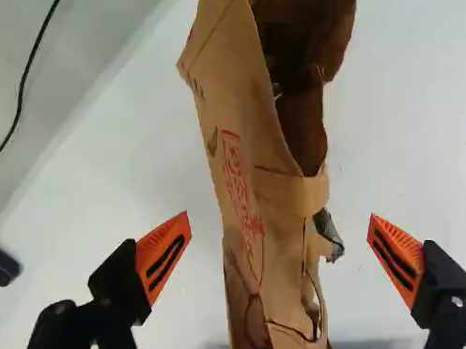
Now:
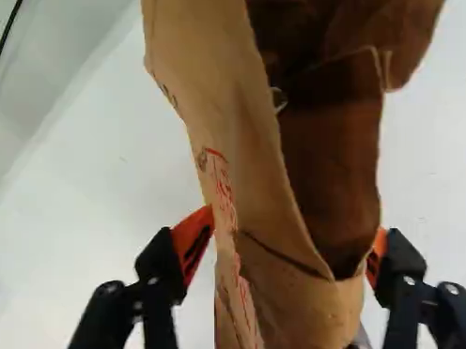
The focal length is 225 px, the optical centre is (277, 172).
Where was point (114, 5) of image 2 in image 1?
[136, 13]
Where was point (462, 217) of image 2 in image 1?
[439, 197]
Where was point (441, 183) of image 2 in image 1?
[419, 167]
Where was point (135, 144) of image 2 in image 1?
[153, 134]
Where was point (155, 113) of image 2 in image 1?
[171, 106]
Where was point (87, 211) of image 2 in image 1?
[109, 194]
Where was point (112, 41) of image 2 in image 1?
[134, 44]
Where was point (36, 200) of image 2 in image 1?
[62, 184]
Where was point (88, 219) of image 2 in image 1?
[109, 201]
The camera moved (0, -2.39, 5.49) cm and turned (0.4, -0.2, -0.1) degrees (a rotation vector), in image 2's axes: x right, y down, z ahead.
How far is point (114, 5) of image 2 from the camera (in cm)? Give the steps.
In image 1: (136, 13)
Lens distortion: too large to triangulate
Depth ≈ 30.2 cm
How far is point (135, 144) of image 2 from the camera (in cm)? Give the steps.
In image 1: (153, 134)
Lens distortion: small
Without the rotation = (153, 134) rotated by (-0.4, 0.2, 0.1) degrees = (154, 135)
Parallax in x = 154 - 135 = 19 px
Pixels from centre = 154 - 277 = -123 px
Depth = (focal length · move right - pixels from centre · move ahead) / parallax = (225 · 0 - (-123) · 5.49) / 19 = (0 - (-675.27)) / 19 = 675.27 / 19 = 35.5 cm
